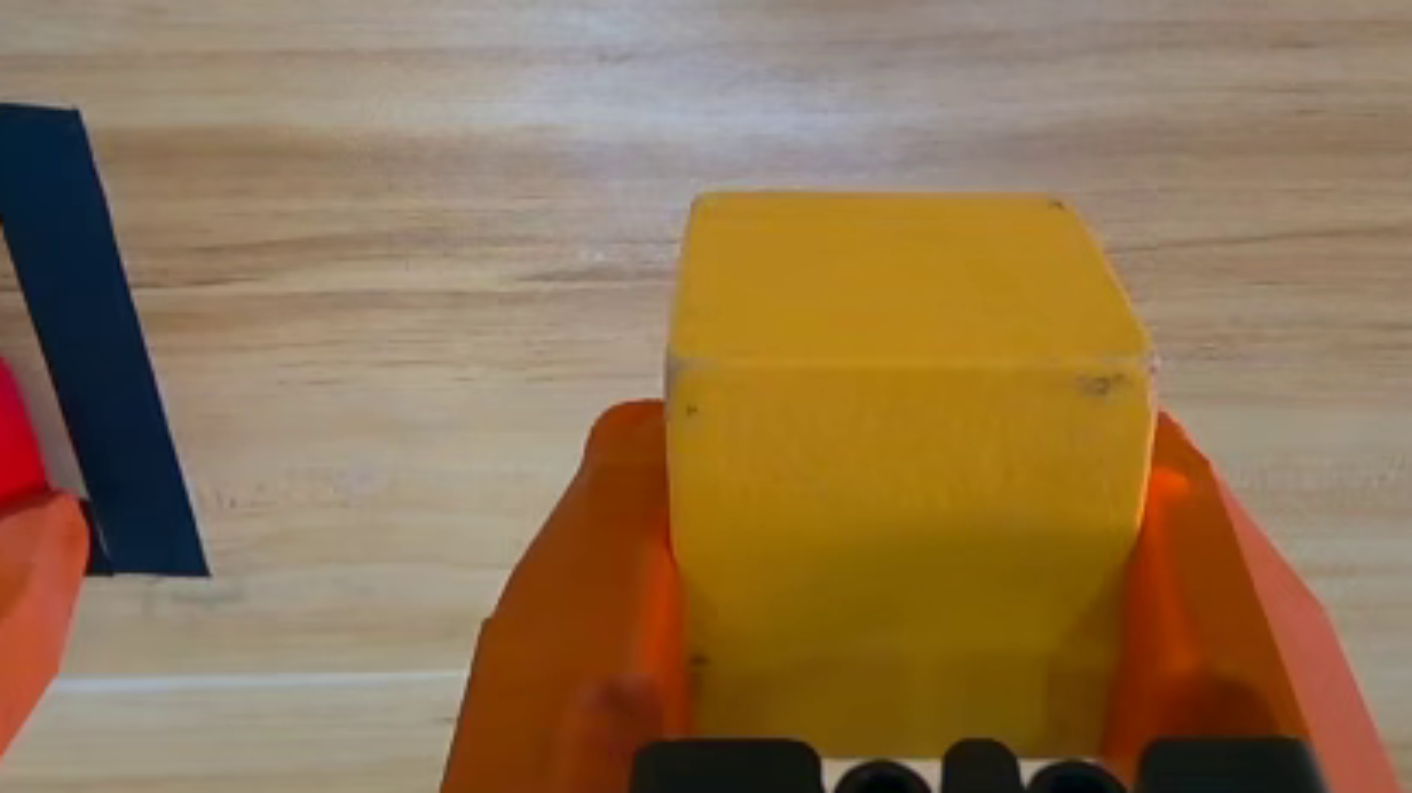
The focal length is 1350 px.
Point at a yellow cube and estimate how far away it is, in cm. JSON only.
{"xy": [908, 375], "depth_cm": 11.0}
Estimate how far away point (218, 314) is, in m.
0.251
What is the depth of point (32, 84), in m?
0.228
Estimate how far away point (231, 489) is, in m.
0.271
